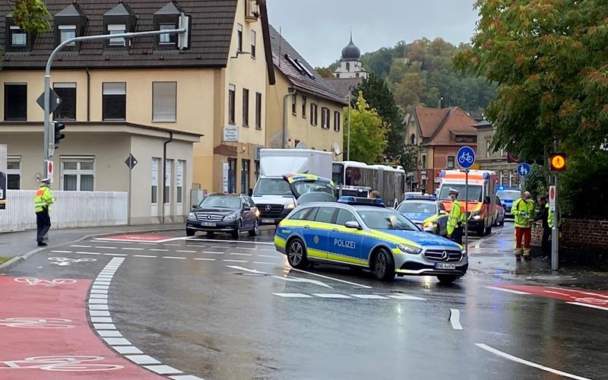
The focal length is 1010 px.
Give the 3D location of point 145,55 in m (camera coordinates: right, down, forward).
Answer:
(-8.15, -6.94, 52.06)

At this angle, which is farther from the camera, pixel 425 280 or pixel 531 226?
pixel 531 226

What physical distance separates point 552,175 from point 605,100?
15.7 ft

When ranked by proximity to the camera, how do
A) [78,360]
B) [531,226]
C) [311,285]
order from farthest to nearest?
1. [531,226]
2. [311,285]
3. [78,360]

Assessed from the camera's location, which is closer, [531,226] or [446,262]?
[446,262]

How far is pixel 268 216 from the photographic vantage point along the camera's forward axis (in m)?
41.7

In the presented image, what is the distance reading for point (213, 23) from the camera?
51688mm

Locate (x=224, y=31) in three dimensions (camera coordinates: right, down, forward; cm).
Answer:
(-404, -807, 5153)

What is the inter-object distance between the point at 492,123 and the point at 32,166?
22.9 metres

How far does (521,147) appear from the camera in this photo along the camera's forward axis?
2634 centimetres

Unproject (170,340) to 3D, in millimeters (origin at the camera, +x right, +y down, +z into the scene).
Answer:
(-1533, 1734, 11633)

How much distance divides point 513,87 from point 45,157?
14282mm

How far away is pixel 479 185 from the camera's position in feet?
143

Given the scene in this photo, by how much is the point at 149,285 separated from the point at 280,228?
5.42 meters

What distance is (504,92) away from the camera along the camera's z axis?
24312 mm

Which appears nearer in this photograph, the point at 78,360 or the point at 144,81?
the point at 78,360

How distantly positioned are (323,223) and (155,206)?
23.6 meters

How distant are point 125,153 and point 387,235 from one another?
2359 cm

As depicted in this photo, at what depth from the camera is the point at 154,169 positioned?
44.5 metres

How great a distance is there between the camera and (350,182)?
52.5m

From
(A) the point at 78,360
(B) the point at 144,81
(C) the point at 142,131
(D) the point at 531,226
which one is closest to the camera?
(A) the point at 78,360

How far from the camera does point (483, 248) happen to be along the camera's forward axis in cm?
3253

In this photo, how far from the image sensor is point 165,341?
1156 centimetres
